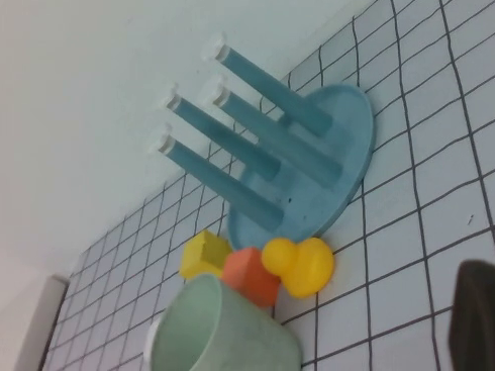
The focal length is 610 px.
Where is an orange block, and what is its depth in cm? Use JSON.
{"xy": [246, 275], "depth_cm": 48.5}
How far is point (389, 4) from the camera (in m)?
0.603
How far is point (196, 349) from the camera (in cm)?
45.9
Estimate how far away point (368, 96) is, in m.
0.550
